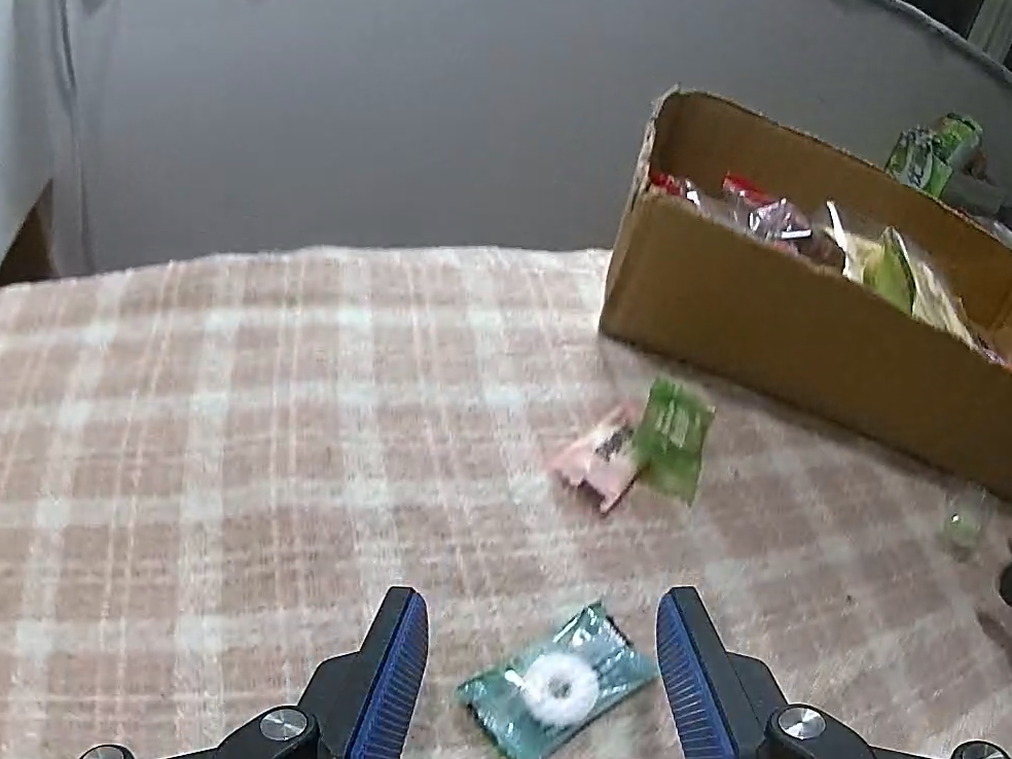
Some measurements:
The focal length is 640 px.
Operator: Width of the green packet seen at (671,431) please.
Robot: 0.024 metres
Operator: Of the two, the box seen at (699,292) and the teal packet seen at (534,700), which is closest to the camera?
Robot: the teal packet
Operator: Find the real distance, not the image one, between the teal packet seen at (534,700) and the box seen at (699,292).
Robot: 0.145 metres
